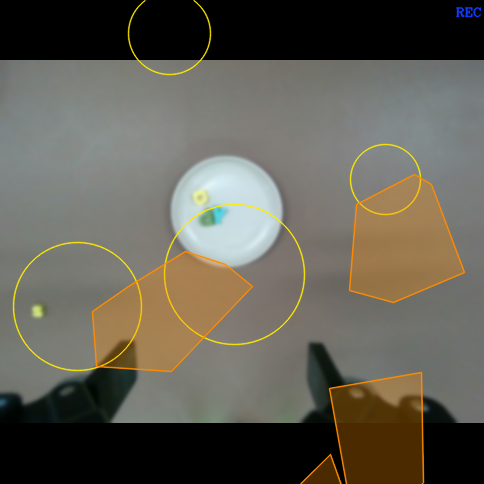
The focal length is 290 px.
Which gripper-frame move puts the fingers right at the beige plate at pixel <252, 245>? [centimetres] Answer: 3.2 centimetres to the right; 0.9 centimetres up; 39.3 centimetres forward.
